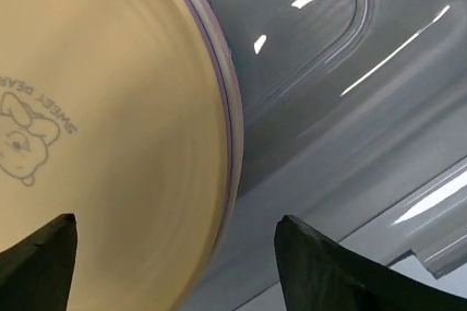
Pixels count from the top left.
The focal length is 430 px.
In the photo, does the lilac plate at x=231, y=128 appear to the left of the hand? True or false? False.
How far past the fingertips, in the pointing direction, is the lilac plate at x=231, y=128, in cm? 2.9
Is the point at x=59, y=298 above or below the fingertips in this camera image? Below.
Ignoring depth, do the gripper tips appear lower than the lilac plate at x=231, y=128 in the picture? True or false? True.
